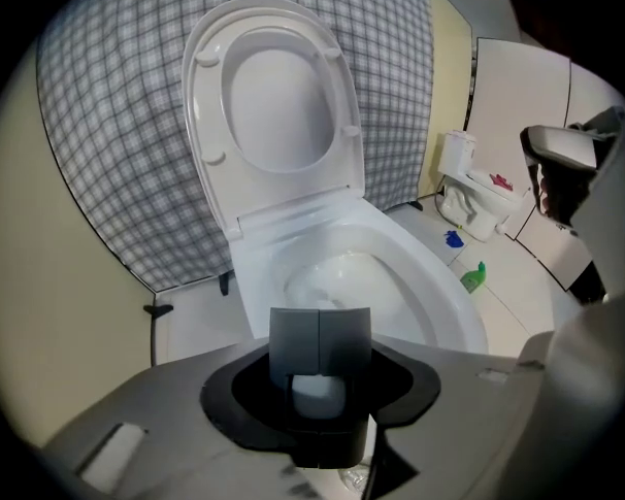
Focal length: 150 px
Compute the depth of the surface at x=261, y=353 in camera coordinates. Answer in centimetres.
7.3 cm.
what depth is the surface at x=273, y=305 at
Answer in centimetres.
21.8 cm.
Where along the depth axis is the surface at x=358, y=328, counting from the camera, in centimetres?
7.9 cm.
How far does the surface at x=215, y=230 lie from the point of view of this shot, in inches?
23.4 in.
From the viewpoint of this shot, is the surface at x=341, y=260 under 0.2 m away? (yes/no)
No.
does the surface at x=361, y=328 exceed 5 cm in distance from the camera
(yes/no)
Yes.
